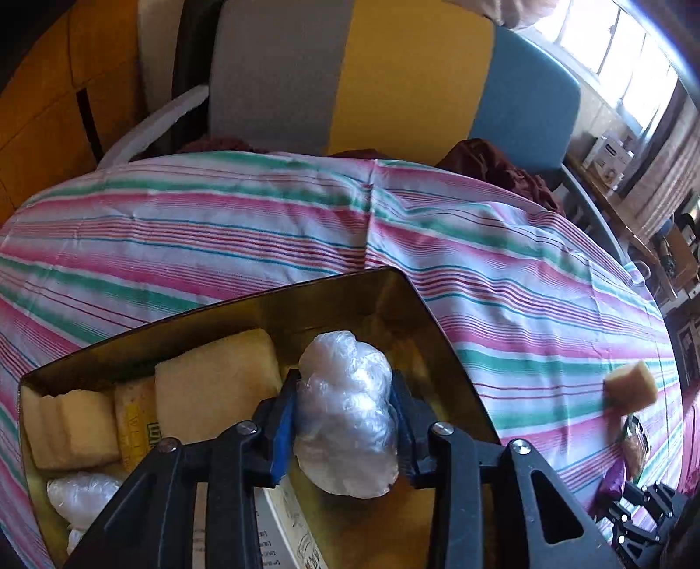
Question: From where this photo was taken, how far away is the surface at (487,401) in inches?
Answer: 6.4

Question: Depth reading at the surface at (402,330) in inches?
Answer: 6.3

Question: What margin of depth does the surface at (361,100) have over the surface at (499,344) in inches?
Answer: 14.3

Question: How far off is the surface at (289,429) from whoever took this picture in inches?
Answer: 3.4

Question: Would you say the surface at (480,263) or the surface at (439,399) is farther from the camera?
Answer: surface at (480,263)

